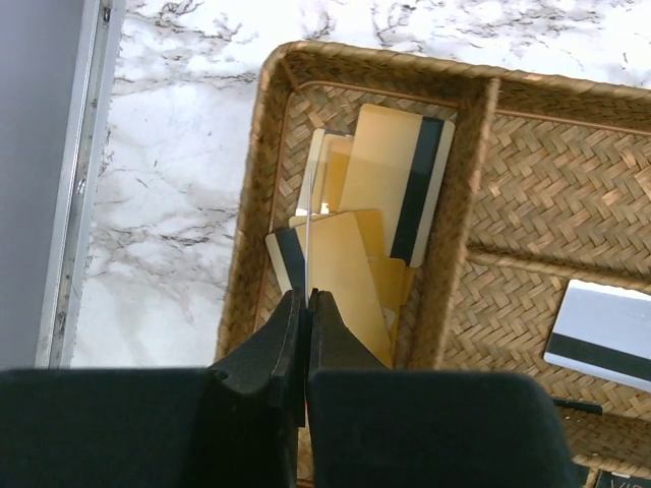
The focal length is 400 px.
Find the depth of the spot at pixel (203, 83).
The depth is 23.9 cm.
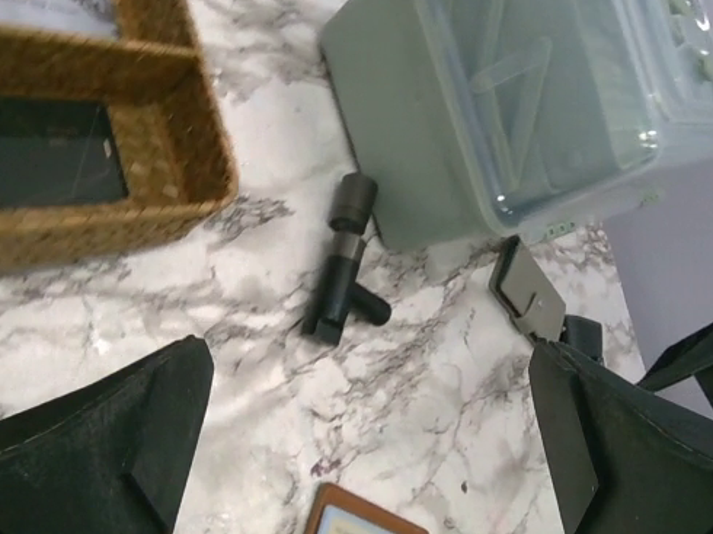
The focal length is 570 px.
Find the depth of the spot at pixel (709, 245).
The depth is 72.2 cm.
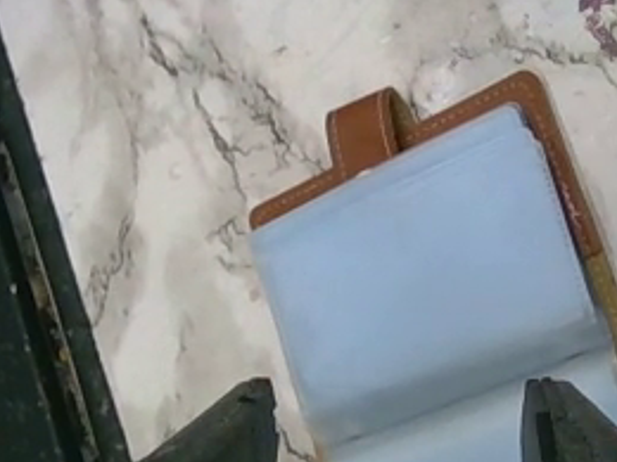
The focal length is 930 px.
Find the depth of the spot at pixel (478, 212).
The depth is 25.3 cm.
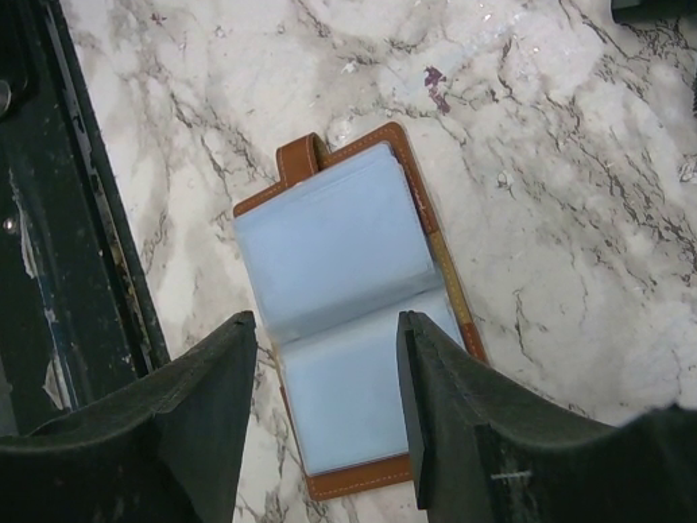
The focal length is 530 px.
Find the depth of the spot at pixel (588, 336).
The depth is 21.1 cm.
